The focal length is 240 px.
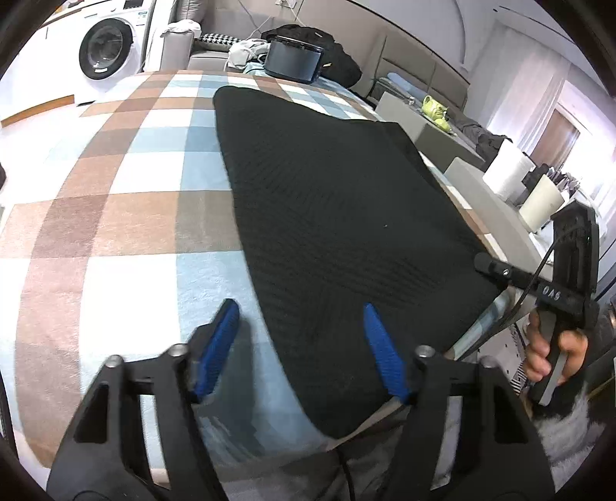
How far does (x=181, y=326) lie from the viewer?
0.126 meters

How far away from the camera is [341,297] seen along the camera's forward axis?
164 millimetres

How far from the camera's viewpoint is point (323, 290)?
0.163 m

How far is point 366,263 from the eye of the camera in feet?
0.618

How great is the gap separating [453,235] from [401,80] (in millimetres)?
2677

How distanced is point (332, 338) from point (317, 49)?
133.0cm

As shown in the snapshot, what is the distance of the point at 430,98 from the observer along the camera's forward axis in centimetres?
91.0

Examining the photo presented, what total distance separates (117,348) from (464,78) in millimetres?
4026

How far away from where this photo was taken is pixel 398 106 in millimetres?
894

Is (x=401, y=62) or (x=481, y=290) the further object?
(x=401, y=62)

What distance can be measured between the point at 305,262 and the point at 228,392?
10.2 centimetres

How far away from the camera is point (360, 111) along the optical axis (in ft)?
2.056

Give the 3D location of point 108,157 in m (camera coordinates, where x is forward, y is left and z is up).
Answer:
(0.195, 0.220, 0.097)

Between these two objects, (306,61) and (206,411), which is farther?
(306,61)

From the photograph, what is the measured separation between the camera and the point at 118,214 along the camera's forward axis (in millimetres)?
158

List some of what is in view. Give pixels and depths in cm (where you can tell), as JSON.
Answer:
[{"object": "black knit garment", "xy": [339, 200]}, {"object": "checked blanket", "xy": [127, 216], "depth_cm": 16.1}]

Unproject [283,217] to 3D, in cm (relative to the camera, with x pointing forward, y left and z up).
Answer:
(18.9, 1.3, 2.0)

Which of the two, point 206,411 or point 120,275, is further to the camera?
point 120,275
